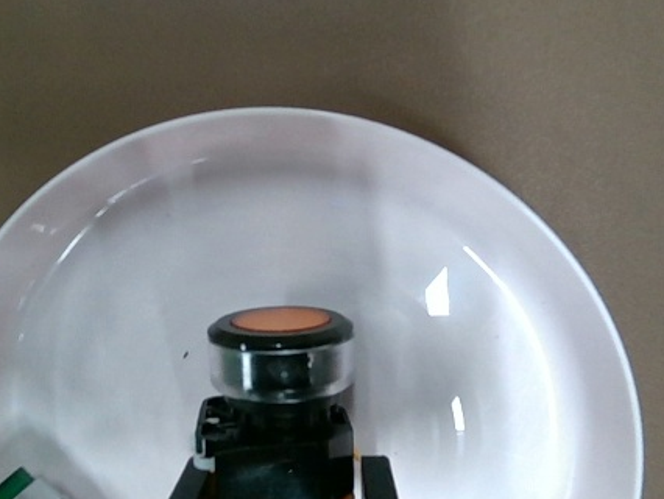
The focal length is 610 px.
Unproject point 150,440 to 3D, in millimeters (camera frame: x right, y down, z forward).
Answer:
(-52, 55, 170)

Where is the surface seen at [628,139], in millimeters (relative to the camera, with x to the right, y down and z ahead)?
(76, -28, 154)

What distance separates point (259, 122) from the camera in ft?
0.473

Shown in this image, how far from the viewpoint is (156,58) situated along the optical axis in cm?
15.9

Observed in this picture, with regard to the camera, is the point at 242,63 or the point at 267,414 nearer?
the point at 267,414

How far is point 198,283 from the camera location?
0.162 meters

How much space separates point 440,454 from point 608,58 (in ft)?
0.368

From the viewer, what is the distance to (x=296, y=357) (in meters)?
0.129

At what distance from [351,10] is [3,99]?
96 millimetres

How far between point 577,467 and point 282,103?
0.407 ft

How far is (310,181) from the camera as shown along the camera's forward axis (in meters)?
0.154

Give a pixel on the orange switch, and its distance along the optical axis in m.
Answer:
[282, 406], 0.133 m

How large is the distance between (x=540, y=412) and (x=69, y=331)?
0.130 meters

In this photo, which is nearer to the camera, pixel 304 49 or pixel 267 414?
pixel 267 414

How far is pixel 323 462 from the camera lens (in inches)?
5.27

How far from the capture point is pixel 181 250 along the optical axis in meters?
0.161

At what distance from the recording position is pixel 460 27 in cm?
15.3

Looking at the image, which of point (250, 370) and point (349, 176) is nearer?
point (250, 370)
